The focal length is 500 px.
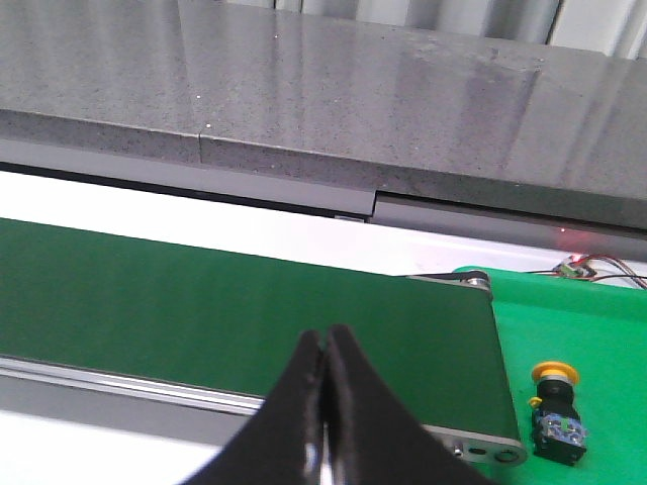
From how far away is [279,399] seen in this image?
82mm

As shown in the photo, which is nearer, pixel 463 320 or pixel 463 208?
pixel 463 320

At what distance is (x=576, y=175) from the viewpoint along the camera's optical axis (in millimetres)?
594

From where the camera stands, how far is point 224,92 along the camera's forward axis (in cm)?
69.6

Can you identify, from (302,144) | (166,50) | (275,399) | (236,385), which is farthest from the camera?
(166,50)

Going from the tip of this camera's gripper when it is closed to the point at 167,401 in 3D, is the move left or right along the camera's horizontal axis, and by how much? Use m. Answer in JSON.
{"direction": "left", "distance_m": 0.113}

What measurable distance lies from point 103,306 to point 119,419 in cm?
9.2

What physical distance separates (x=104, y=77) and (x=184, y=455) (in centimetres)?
53.0

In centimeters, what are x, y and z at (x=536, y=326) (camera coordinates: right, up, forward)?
(22.3, -9.9, 51.7)

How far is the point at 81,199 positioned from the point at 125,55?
0.904 ft

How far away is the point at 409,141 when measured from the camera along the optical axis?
0.626 meters

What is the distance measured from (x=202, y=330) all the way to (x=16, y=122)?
0.408 m

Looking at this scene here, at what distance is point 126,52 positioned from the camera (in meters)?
0.781

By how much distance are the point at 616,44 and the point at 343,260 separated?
83.4 centimetres

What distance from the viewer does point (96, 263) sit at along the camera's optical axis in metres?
0.438

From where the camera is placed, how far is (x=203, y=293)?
420 millimetres

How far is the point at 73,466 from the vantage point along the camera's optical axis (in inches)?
14.53

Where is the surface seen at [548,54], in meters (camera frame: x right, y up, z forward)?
(0.451, 0.349, 0.991)

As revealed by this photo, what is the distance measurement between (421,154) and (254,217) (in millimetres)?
221

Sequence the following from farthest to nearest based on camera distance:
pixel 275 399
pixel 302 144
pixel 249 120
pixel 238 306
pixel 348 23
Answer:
pixel 348 23, pixel 249 120, pixel 302 144, pixel 238 306, pixel 275 399

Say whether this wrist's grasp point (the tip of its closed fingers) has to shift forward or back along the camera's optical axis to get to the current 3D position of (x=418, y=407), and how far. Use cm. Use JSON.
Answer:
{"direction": "forward", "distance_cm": 23.7}

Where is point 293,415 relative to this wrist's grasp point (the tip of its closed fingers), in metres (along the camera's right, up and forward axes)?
(-0.007, 0.003, -0.039)

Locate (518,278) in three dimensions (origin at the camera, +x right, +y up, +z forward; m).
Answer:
(0.211, -0.051, 0.534)

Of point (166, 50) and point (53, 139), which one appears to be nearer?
point (53, 139)

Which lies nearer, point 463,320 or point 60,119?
point 463,320

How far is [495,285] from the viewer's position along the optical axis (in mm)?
536

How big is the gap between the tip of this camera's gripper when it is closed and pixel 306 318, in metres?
0.295
